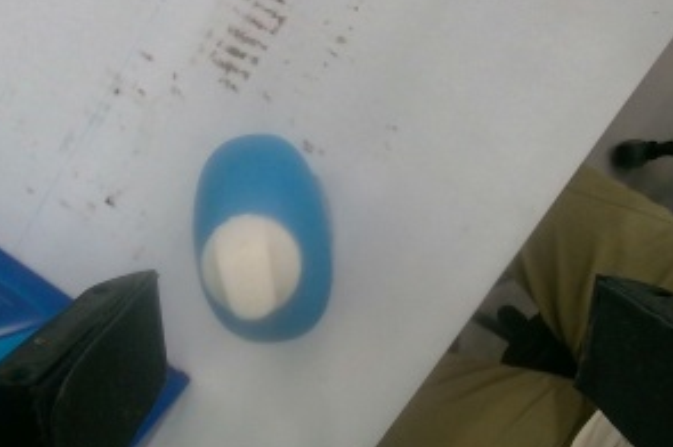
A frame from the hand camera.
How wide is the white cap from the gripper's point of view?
approximately 3.2 centimeters

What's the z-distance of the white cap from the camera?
approximately 15.6 centimeters

